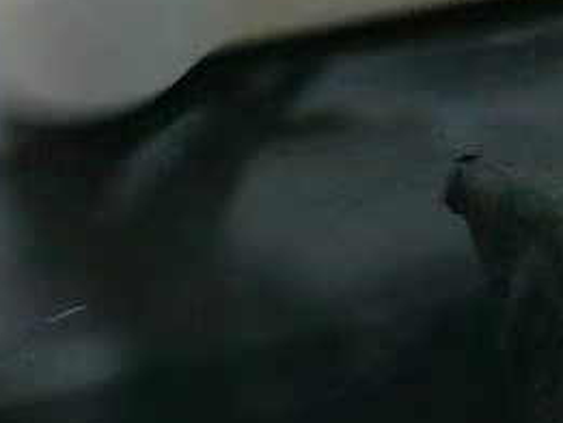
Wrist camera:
The z-distance from the camera to the surface at (376, 367) is 17.3 cm.
By my estimate, the surface at (221, 292) is 17.0 cm from the camera.
The vector from the surface at (221, 292) to the surface at (544, 255) has a length of 8.9 cm.
The Euclidean distance from the surface at (186, 169) to the surface at (376, 367) measures 5.9 cm.
The surface at (544, 255) sits 9.0 cm from the camera.
From the lens, the surface at (186, 169) is about 19.8 cm away.
The estimated distance from the surface at (31, 74) to the surface at (31, 156) is 2.1 cm.
From the viewpoint of this photo, the surface at (31, 74) is 20.8 cm away.
